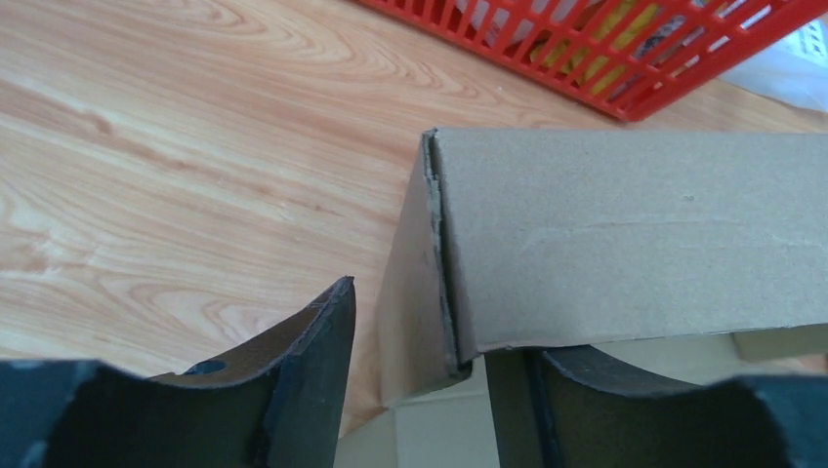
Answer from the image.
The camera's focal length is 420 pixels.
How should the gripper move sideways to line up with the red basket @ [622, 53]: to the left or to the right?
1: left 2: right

2

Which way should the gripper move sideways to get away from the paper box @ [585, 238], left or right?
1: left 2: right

1

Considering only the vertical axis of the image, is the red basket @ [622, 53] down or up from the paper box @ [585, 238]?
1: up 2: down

1

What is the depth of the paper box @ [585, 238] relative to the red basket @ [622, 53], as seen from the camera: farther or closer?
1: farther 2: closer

2

